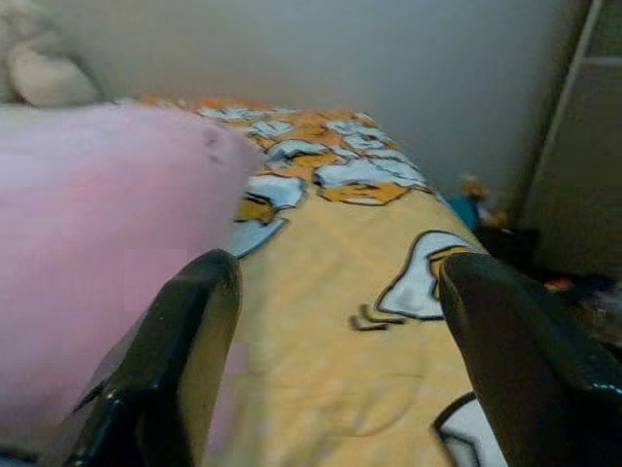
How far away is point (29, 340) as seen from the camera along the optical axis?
178 mm

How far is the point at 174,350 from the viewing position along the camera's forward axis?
63 mm

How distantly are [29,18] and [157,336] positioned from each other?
1467mm

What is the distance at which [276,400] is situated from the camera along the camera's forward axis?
0.833ft

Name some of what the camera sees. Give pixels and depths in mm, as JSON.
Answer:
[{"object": "blanket", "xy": [361, 359], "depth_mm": 280}]

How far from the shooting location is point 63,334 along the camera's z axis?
18.2 cm

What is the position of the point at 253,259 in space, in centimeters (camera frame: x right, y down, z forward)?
(-5.6, 2.7, 38.3)

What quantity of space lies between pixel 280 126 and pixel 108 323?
2.575 ft

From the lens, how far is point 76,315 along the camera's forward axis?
0.19m

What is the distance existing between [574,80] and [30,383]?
138.2 cm

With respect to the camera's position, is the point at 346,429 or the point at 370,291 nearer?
the point at 346,429

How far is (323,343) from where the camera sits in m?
0.29

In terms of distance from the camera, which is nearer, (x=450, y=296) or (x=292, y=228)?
(x=450, y=296)

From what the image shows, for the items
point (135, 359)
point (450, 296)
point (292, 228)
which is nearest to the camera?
point (135, 359)

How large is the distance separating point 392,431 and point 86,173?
0.26 meters

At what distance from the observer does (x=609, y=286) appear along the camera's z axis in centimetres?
89.1

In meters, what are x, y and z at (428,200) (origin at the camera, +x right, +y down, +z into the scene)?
(0.167, -0.043, 0.557)

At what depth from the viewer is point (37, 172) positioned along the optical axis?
24.8 centimetres
